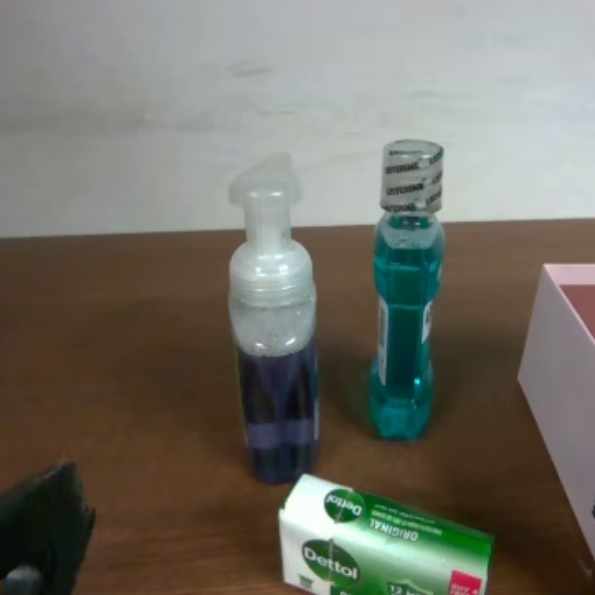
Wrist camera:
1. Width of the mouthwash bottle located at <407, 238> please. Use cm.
3.3 centimetres.
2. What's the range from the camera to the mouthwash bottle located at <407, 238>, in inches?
10.8 inches.
